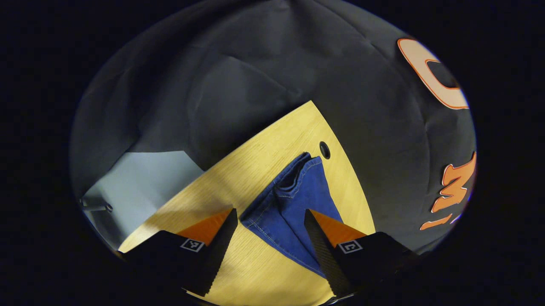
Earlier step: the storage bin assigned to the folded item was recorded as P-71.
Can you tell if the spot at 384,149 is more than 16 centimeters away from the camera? yes
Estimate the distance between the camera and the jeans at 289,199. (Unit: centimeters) ~21.0 centimeters
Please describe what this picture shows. A two-fingered gripper is positioned over a folded piece of blue fabric on a light wooden surface, with dark material bearing orange-edged lettering around it.
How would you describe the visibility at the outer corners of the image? The corners are completely black, outside the rounded field of view.
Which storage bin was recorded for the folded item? Bin P-71
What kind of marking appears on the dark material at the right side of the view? Lettering
